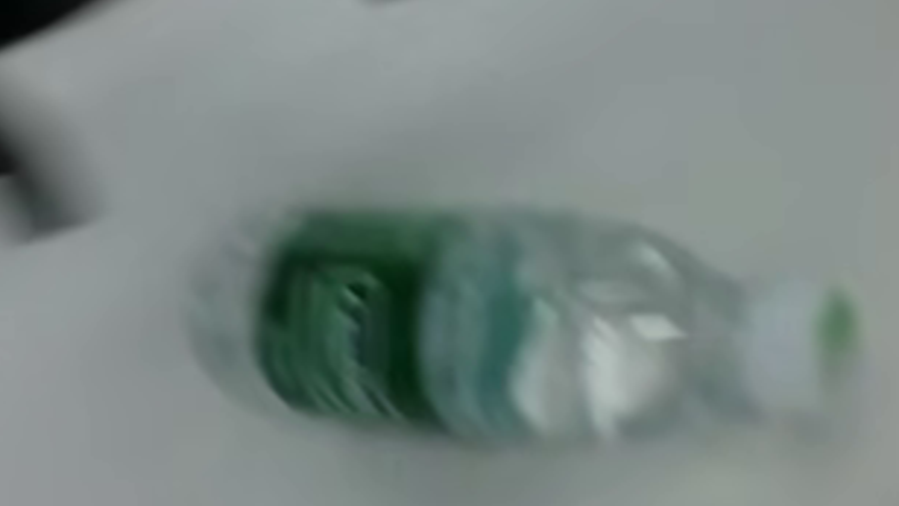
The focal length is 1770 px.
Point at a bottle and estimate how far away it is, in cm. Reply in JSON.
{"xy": [502, 331], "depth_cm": 42.8}
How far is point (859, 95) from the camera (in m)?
0.52
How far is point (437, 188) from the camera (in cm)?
56.2
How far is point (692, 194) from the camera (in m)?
0.51
